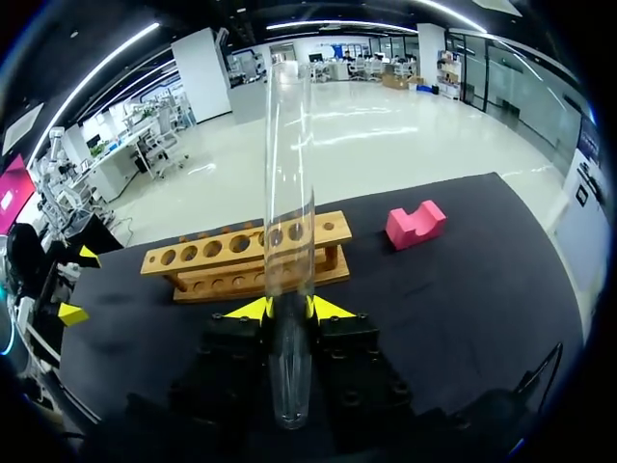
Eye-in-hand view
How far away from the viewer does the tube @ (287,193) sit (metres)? 0.091 metres.
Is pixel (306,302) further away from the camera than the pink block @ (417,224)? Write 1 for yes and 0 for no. 0
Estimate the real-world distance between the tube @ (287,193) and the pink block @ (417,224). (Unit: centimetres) 23.1 centimetres.
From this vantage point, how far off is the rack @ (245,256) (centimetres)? 18.1 centimetres.
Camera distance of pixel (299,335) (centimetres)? 8.6 centimetres.
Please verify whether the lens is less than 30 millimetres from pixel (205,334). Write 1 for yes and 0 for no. 0
